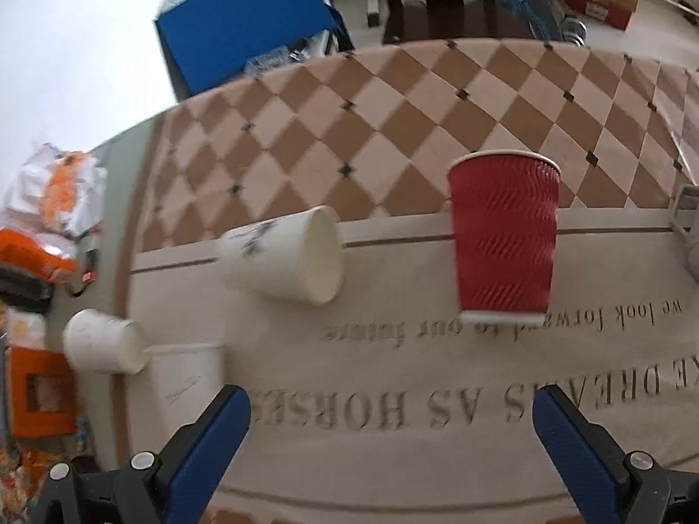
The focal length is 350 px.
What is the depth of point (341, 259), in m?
0.29
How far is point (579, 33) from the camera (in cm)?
105.1
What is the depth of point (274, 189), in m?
0.32
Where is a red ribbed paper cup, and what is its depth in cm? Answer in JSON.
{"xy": [504, 237], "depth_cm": 21.1}
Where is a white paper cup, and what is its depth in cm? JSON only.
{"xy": [286, 257], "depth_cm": 22.5}
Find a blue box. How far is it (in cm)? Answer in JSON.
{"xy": [244, 34], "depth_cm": 67.6}
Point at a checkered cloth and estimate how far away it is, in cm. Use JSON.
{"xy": [444, 90], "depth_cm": 31.5}
